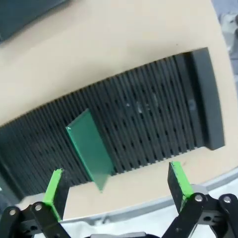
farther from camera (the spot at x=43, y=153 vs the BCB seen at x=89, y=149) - The spot at x=43, y=153.
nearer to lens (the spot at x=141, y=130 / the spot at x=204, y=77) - The spot at x=204, y=77.
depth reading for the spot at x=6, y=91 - 311 mm.
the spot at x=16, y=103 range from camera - 319 mm.
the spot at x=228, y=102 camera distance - 312 mm.
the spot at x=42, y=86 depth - 308 mm.
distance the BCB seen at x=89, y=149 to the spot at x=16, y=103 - 184 mm.
